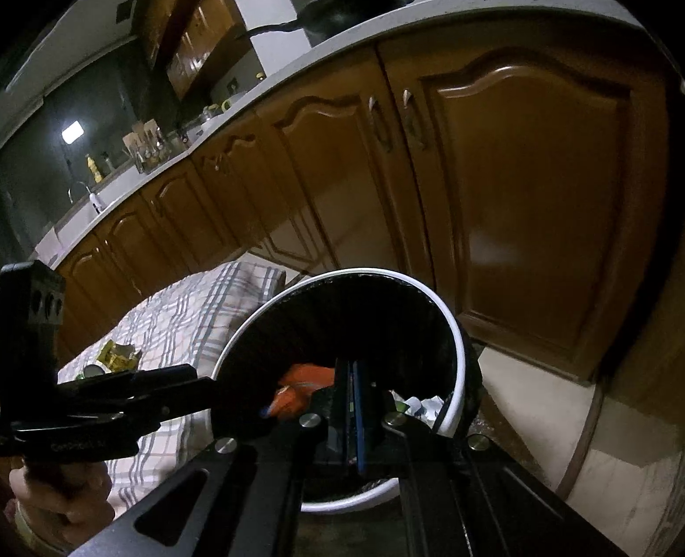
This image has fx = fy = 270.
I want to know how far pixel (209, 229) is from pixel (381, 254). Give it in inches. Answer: 47.0 inches
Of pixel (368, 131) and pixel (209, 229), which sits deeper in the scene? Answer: pixel (209, 229)
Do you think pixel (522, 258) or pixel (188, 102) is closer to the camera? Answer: pixel (522, 258)
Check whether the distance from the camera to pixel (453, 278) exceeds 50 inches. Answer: no
